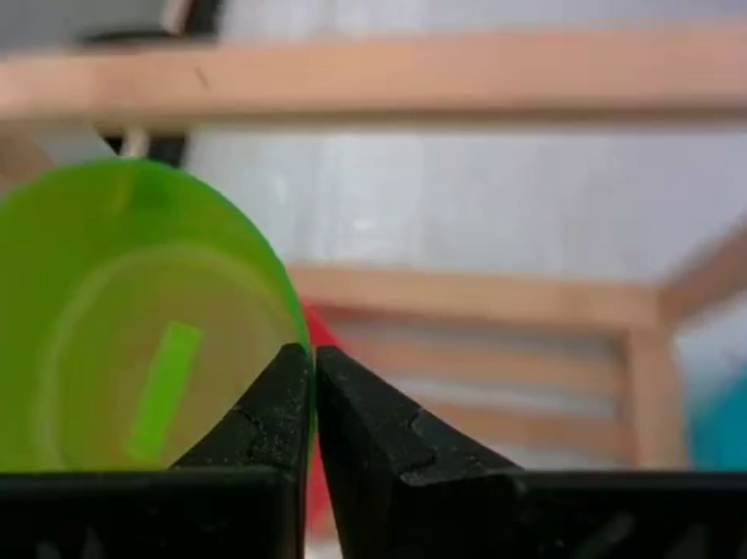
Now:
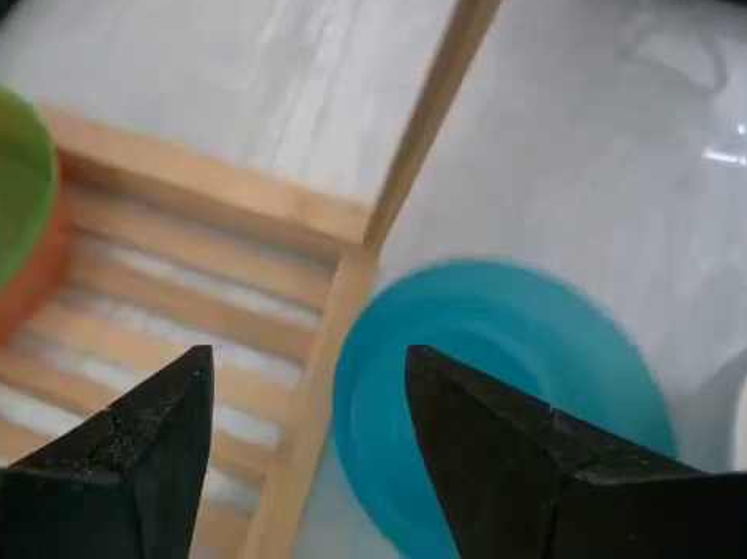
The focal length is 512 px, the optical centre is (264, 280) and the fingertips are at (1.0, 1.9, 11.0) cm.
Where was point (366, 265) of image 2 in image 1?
[664, 344]
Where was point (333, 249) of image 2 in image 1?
[621, 336]
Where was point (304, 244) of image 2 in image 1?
[587, 338]
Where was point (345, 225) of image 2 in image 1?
[630, 310]
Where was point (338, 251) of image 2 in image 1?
[627, 337]
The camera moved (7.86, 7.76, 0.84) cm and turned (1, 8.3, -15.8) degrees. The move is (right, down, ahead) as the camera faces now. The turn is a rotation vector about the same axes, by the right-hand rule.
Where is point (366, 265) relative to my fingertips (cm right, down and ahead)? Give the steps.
Match in image 1: (664, 344)
Lens distortion: small
Without the rotation = (664, 344) rotated by (-1, -8.3, 15.8) degrees = (528, 435)
Disparity in y = 435 - 265 = 170 px
Pixels from centre = 435 - 280 = 155 px
Depth = (focal length · move down - pixels from centre · move ahead) / disparity = (512 · 7.76 - 155 · 0.84) / 170 = (3973.12 - 130.2) / 170 = 3842.92 / 170 = 22.6 cm
Right of the camera = (x - centre x) · depth / focal length = (366 - 264) · 22.6 / 512 = 4.5 cm
Down from the camera = (y - centre y) · depth / focal length = (265 - 280) · 22.6 / 512 = -0.7 cm
Offset = (right, down, depth) - fingertips = (4.5, -0.7, 22.6) - (1.0, 1.9, 11.0) = (3.5, -2.6, 11.6) cm
Would the fingertips close on that exact spot? no
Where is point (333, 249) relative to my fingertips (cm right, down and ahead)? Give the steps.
Match in image 1: (621, 336)
Lens distortion: small
Without the rotation = (621, 336) rotated by (-1, -8.3, 15.8) degrees = (495, 418)
Disparity in y = 418 - 249 = 169 px
Pixels from centre = 418 - 280 = 138 px
Depth = (focal length · move down - pixels from centre · move ahead) / disparity = (512 · 7.76 - 138 · 0.84) / 169 = (3973.12 - 115.92) / 169 = 3857.2 / 169 = 22.8 cm
Right of the camera = (x - centre x) · depth / focal length = (333 - 264) · 22.8 / 512 = 3.1 cm
Down from the camera = (y - centre y) · depth / focal length = (249 - 280) · 22.8 / 512 = -1.4 cm
Offset = (right, down, depth) - fingertips = (3.1, -1.4, 22.8) - (1.0, 1.9, 11.0) = (2.1, -3.3, 11.8) cm
Would the fingertips close on that exact spot? no
